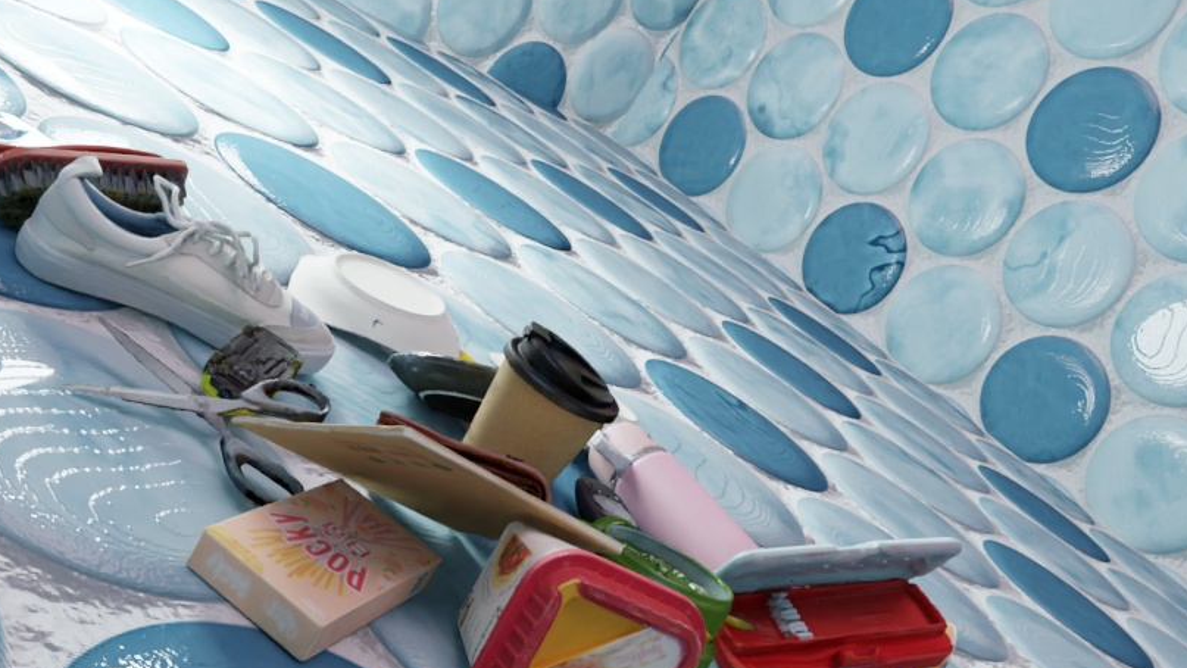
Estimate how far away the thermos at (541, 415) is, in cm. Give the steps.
Edge pixels: (552, 331), (490, 452)
Actual size parallel to the image plane ≈ 9.6 cm
Size in pixels = sqrt((552 - 490)^2 + (452 - 331)^2) = 136 px
Focal length ≈ 1350 px
Distance from the camera = focal length * actual size / size in pixels = 1350 * 9.6 / 136 = 95.3 cm
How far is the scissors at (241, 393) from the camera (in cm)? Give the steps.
Edge pixels: (73, 385), (269, 503)
Actual size parallel to the image plane ≈ 14.2 cm
Size in pixels = sqrt((269 - 73)^2 + (503 - 385)^2) = 229 px
Distance from the camera = focal length * actual size / size in pixels = 1350 * 14.2 / 229 = 83.7 cm
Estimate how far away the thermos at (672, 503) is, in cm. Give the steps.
Edge pixels: (600, 431), (725, 564)
Actual size parallel to the image plane ≈ 15.1 cm
Size in pixels = sqrt((725 - 600)^2 + (564 - 431)^2) = 183 px
Distance from the camera = focal length * actual size / size in pixels = 1350 * 15.1 / 183 = 111.4 cm
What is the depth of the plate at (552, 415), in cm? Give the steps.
Edge pixels: (491, 356), (620, 416)
Actual size parallel to the image plane ≈ 13.5 cm
Size in pixels = sqrt((620 - 491)^2 + (416 - 356)^2) = 142 px
Distance from the camera = focal length * actual size / size in pixels = 1350 * 13.5 / 142 = 128.3 cm
